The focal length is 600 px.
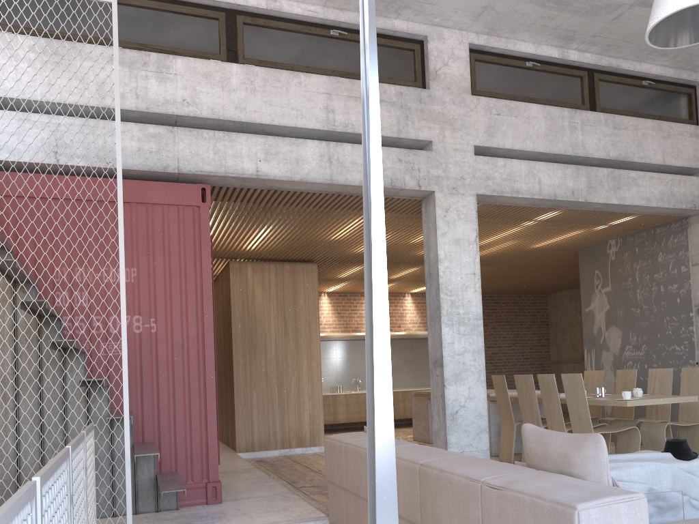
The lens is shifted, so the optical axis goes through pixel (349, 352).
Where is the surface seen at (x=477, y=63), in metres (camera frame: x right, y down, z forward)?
(1.49, -3.36, 6.97)

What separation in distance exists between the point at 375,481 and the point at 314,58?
5513 mm

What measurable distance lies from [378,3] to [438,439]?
15.3 feet

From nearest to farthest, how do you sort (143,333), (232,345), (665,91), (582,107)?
(143,333), (582,107), (665,91), (232,345)

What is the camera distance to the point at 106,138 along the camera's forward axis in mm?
5458

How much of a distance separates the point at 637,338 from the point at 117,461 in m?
7.63

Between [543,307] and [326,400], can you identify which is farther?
[543,307]

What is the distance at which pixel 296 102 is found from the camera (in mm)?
6088

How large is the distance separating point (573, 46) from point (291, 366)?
603 cm

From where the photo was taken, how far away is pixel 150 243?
5.66 meters

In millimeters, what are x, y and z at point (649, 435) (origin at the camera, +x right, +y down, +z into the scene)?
(3463, 964, 6910)

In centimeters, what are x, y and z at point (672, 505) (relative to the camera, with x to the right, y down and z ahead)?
(250, 119, 465)

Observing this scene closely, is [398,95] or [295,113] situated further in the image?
[398,95]

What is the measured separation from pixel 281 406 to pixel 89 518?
603cm

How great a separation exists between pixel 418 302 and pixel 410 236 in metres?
6.56

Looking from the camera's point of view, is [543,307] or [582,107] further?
[543,307]

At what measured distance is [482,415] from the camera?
6639mm

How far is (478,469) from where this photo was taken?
2.92 metres

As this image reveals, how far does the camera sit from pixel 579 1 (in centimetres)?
635

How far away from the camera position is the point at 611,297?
31.7 feet

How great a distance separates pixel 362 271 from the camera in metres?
11.6

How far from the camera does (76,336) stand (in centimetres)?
540

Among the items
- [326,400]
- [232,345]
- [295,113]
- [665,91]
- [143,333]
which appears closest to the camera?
[143,333]
